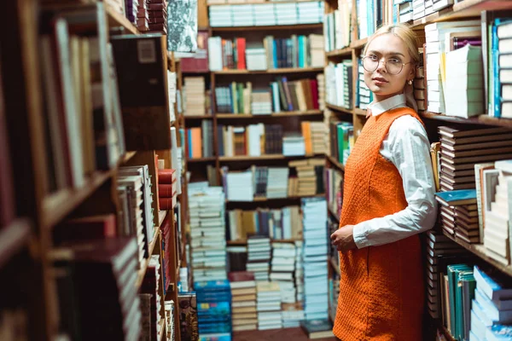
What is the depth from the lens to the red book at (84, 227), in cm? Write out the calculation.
Edges: (52, 233), (116, 225)
Real size parallel to the image plane ≈ 13.9 cm
Size in the image = sqrt((116 - 52)^2 + (233 - 225)^2) = 64 px
Focal length ≈ 570 px
Distance = focal length * real size / size in the image = 570 * 13.9 / 64 = 123.8 cm
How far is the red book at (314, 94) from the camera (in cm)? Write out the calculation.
Edges: (313, 79), (316, 109)
Real size parallel to the image plane ≈ 26.5 cm
Size in the image = sqrt((316 - 313)^2 + (109 - 79)^2) = 30 px
Distance = focal length * real size / size in the image = 570 * 26.5 / 30 = 503.5 cm
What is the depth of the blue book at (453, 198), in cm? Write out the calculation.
Edges: (436, 199), (476, 195)
Real size parallel to the image plane ≈ 13.2 cm
Size in the image = sqrt((476 - 436)^2 + (199 - 195)^2) = 40 px
Distance = focal length * real size / size in the image = 570 * 13.2 / 40 = 188.1 cm
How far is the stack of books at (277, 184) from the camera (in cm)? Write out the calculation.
Edges: (277, 167), (277, 198)
Real size parallel to the image plane ≈ 26.6 cm
Size in the image = 198 - 167 = 31 px
Distance = focal length * real size / size in the image = 570 * 26.6 / 31 = 489.1 cm
